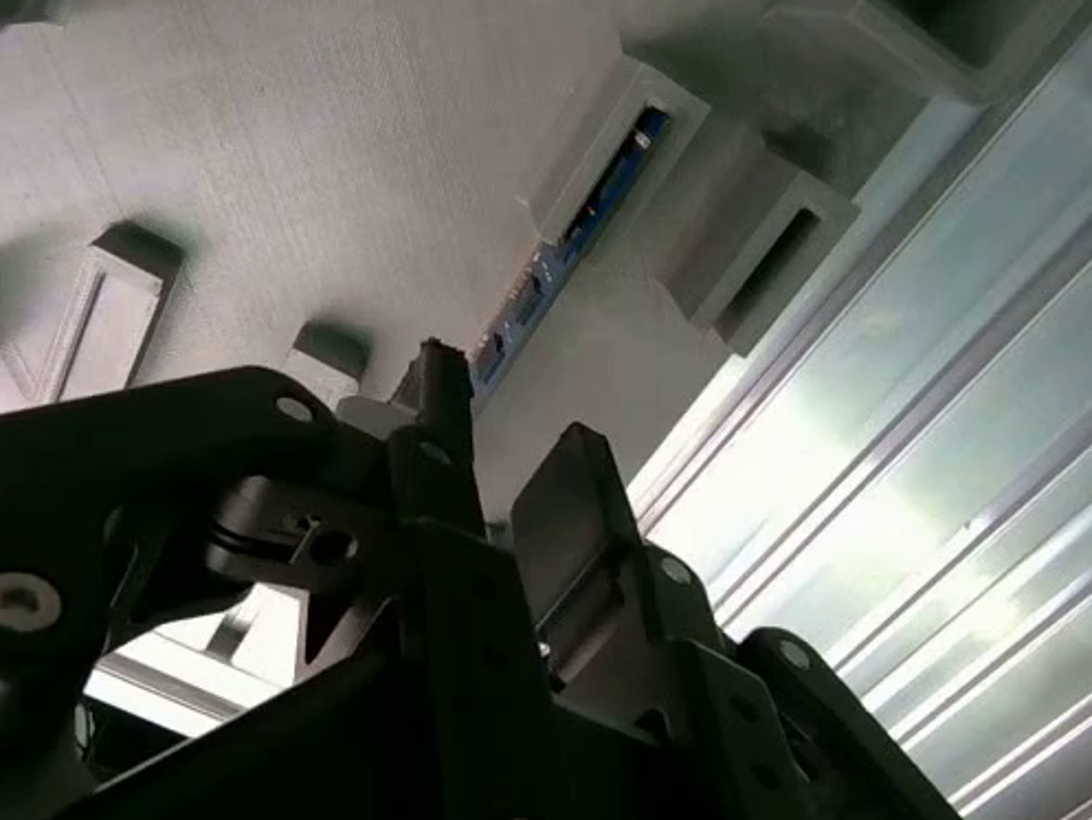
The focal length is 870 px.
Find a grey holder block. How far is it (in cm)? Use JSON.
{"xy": [763, 220], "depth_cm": 16.3}
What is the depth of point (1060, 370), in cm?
20.9
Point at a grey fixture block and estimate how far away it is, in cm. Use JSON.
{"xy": [128, 271], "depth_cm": 18.4}
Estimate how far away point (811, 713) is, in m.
0.115
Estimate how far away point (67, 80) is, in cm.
17.5
